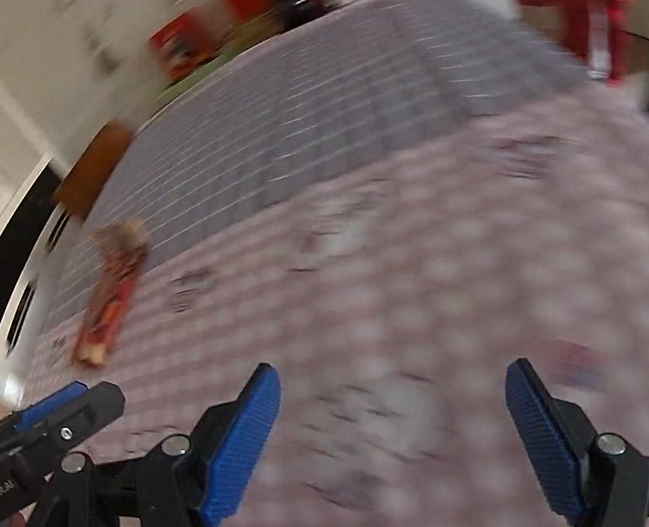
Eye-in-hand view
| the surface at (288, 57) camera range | 25.8 inches. |
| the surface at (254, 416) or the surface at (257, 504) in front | The surface at (254, 416). |
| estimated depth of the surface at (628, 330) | 5.5 inches. |
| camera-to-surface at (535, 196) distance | 8.3 inches. |
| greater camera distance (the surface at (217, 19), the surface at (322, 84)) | The surface at (217, 19). |
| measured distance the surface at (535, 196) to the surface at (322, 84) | 14.2 inches. |
